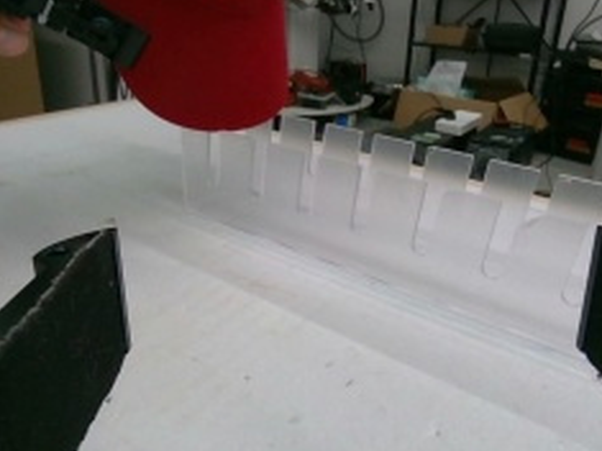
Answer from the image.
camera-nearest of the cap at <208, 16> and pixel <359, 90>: cap at <208, 16>
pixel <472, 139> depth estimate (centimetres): 184.6
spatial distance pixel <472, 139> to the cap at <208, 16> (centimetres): 166.4
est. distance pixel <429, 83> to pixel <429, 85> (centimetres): 1.5
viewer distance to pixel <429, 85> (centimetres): 289.7
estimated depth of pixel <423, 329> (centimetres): 28.0
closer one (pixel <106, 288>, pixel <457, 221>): pixel <106, 288>
